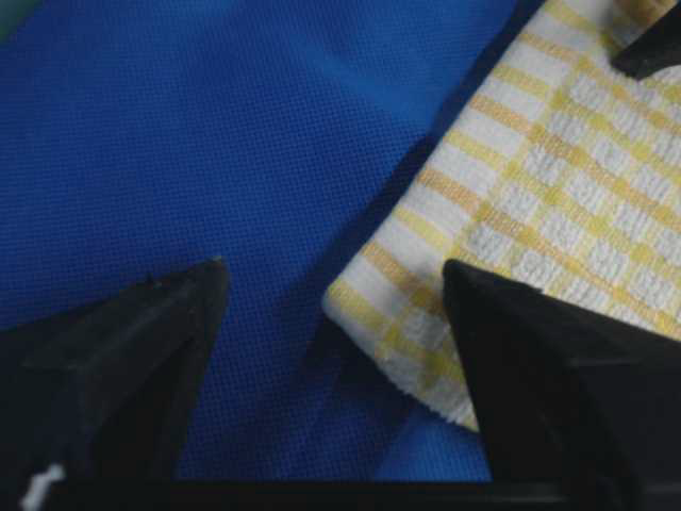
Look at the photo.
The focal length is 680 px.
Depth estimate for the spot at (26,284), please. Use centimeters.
17.1 cm

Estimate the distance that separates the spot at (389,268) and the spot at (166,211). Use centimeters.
6.0 cm

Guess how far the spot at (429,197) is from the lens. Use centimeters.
17.5 cm

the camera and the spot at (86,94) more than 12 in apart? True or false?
false

